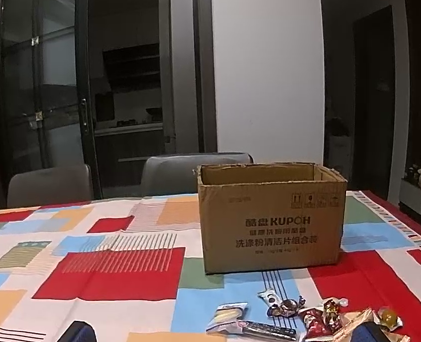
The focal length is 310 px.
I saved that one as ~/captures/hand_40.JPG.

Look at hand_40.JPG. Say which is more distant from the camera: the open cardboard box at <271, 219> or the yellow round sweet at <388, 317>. the open cardboard box
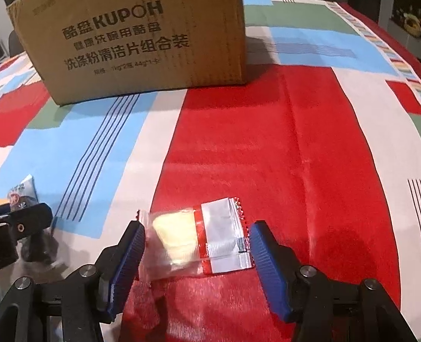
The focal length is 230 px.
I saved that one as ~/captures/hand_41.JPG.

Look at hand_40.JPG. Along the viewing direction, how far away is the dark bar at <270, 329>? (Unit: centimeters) about 32.0cm
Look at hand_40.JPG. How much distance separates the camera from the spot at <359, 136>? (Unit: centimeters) about 342.0cm
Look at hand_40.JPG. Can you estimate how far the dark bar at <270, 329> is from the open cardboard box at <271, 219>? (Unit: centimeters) about 17.6cm
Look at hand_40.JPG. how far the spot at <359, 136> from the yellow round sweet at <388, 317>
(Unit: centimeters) about 353.1cm
